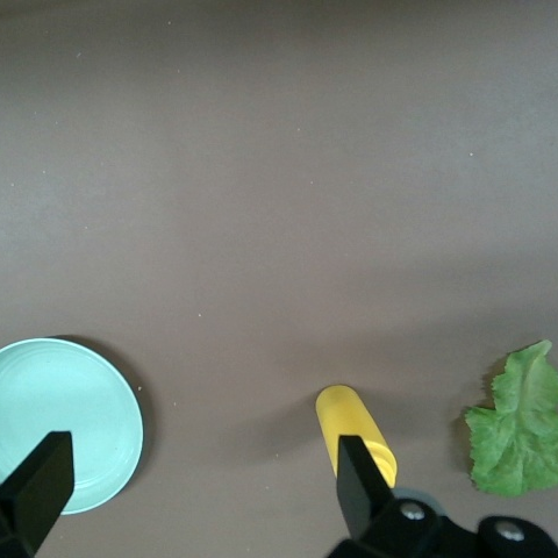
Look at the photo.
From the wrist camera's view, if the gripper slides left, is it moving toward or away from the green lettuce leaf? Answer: Away from.
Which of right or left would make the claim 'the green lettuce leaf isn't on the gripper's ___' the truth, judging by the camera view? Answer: Left.
